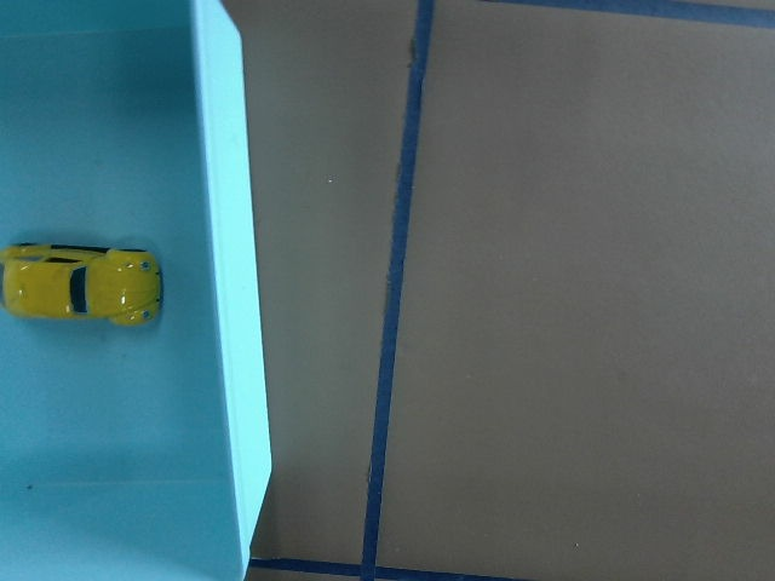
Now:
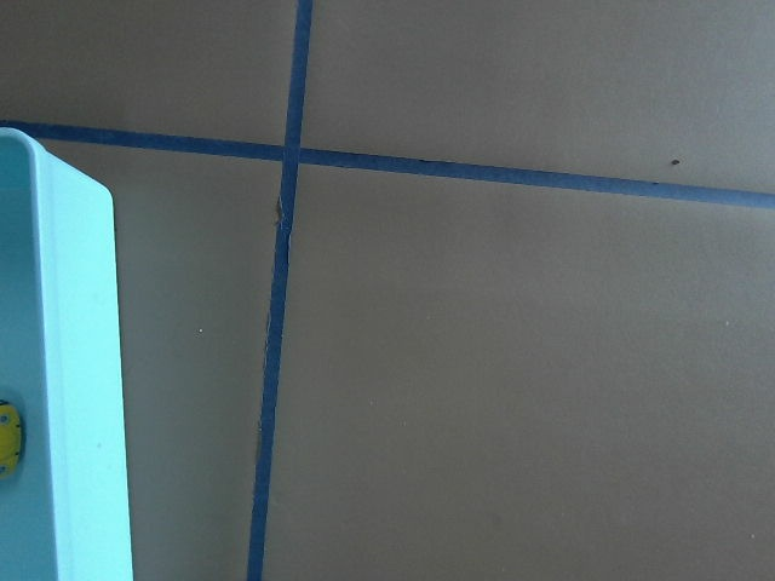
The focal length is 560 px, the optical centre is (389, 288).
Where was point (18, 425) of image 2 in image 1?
[157, 272]
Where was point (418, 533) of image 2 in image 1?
[543, 388]
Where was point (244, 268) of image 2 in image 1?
[374, 114]
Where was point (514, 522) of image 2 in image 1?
[641, 382]
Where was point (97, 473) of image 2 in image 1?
[243, 314]
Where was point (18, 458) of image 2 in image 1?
[159, 304]
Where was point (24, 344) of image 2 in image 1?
[158, 192]
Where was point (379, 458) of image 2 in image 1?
[508, 314]
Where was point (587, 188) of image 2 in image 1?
[756, 24]
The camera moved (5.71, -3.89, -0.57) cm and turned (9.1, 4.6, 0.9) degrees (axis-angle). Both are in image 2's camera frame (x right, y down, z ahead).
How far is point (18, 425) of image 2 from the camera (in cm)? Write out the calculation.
Match in image 1: (157, 272)
Lens distortion: small
Corrected for the turn = (157, 272) rotated by (-9.1, -4.6, -0.9) degrees = (100, 367)
Disparity in x = 100 - 18 = 82 px
Pixels from centre = 100 - 389 = -289 px
Depth = (focal length * move right - pixels from centre * move ahead) / disparity = (560 * 5.71 - (-289) * (-0.57)) / 82 = (3197.6 - 164.73) / 82 = 3032.87 / 82 = 37.0 cm
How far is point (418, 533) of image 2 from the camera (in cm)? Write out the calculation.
Match in image 1: (543, 388)
Lens distortion: small
Corrected for the turn = (543, 388) rotated by (-9.1, -4.6, -0.9) degrees = (503, 478)
Disparity in x = 503 - 418 = 85 px
Pixels from centre = 503 - 389 = 114 px
Depth = (focal length * move right - pixels from centre * move ahead) / disparity = (560 * 5.71 - 114 * (-0.57)) / 85 = (3197.6 - (-64.98)) / 85 = 3262.58 / 85 = 38.4 cm
